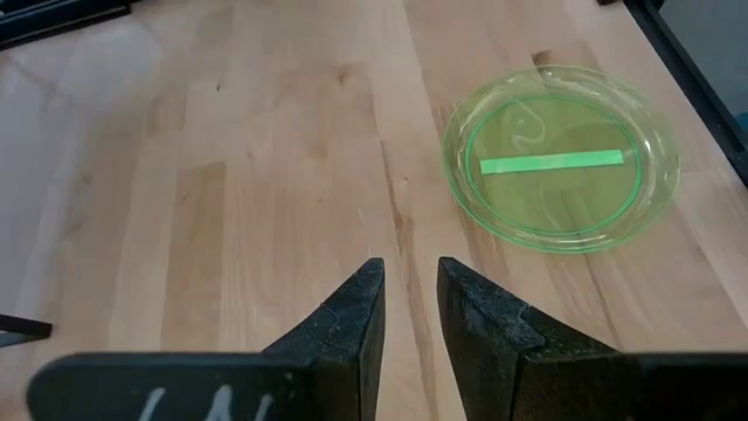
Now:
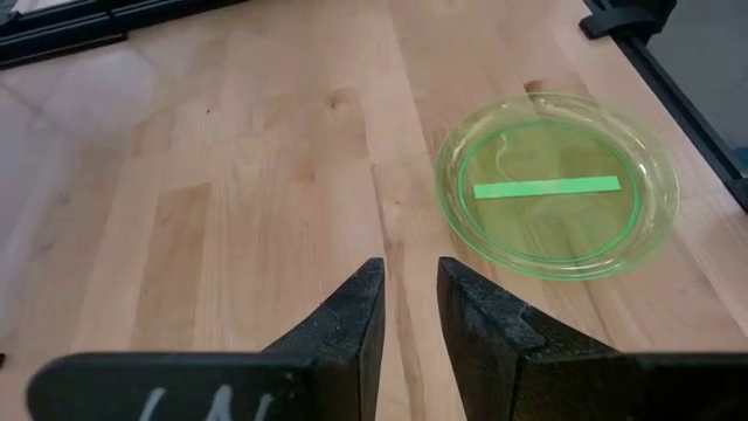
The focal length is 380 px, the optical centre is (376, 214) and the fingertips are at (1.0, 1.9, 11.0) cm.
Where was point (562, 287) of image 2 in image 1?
[564, 259]
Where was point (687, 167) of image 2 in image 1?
[691, 140]
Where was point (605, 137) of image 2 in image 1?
[612, 111]
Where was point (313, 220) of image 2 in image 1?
[326, 196]
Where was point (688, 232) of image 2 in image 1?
[687, 204]
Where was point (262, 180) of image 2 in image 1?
[275, 157]
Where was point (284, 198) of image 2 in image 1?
[297, 175]
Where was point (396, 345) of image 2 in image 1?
[408, 314]
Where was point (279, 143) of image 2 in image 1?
[290, 119]
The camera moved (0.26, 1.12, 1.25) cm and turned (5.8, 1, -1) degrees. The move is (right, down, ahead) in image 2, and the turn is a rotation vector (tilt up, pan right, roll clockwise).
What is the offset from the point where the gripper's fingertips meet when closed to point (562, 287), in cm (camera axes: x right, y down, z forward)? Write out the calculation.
Same point in image 1: (564, 259)
Lens distortion: small
Without the rotation = (564, 259) rotated by (-5.8, -1, 1) degrees = (558, 301)
Disparity in y = 301 - 287 = 14 px
Pixels from centre = 301 - 214 = 87 px
Depth = (focal length * move down - pixels from centre * move ahead) / disparity = (380 * 1.12 - 87 * 1.25) / 14 = (425.6 - 108.75) / 14 = 316.85 / 14 = 22.6 cm
Right of the camera = (x - centre x) * depth / focal length = (562 - 376) * 22.6 / 380 = 11.1 cm
Down from the camera = (y - centre y) * depth / focal length = (287 - 214) * 22.6 / 380 = 4.3 cm
From the fingertips = (right, down, depth) - fingertips = (11.1, 4.3, 22.6) - (1.0, 1.9, 11.0) = (10.1, 2.4, 11.6) cm
Between the fingers? no
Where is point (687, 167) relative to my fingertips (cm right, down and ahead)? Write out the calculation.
Same point in image 1: (691, 140)
Lens distortion: small
Without the rotation = (691, 140) rotated by (-5.8, -1, 1) degrees = (677, 185)
Disparity in y = 185 - 167 = 18 px
Pixels from centre = 185 - 214 = -29 px
Depth = (focal length * move down - pixels from centre * move ahead) / disparity = (380 * 1.12 - (-29) * 1.25) / 18 = (425.6 - (-36.25)) / 18 = 461.85 / 18 = 25.7 cm
Right of the camera: about 21.3 cm
Down from the camera: about -3.2 cm
From the fingertips = (right, down, depth) - fingertips = (21.3, -3.2, 25.7) - (1.0, 1.9, 11.0) = (20.3, -5.1, 14.7) cm
Between the fingers? no
